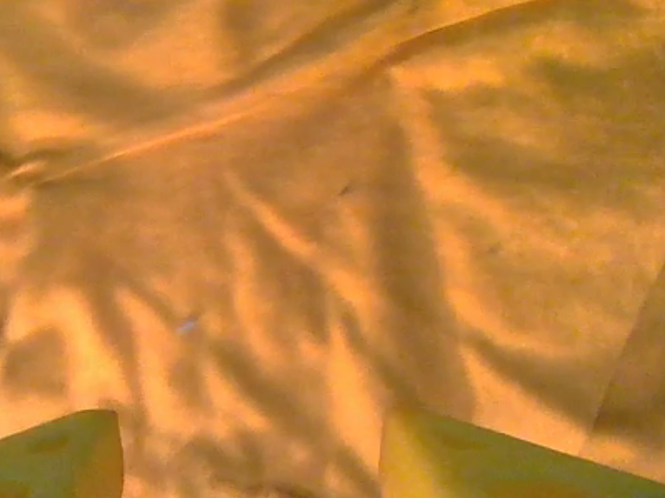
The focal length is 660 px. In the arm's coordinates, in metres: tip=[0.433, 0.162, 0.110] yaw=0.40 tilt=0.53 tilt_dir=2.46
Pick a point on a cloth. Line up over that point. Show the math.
Cloth: pixel (259, 130)
Spot straight below the gripper: (341, 321)
Error right in the picture ≈ -0.023 m
Error up in the picture ≈ 0.055 m
Picture right, in the arm's axes = (cos(yaw), sin(yaw)) = (cos(0.40), sin(0.40)) = (0.921, 0.389)
Picture up, in the arm's axes = (-sin(yaw), cos(yaw)) = (-0.389, 0.921)
Move = error right * picture right + error up * picture up = -0.023 * (0.921, 0.389) + 0.055 * (-0.389, 0.921) = (-0.043, 0.042) m
New position = tip + move = (0.433, 0.162) + (-0.043, 0.042) = (0.390, 0.204) m
Distance to move = sqrt((-0.043)^2 + 0.042^2) = 0.060 m
Lined up to begin with (within 0.02 m)? 0.060 >= 0.02, so no
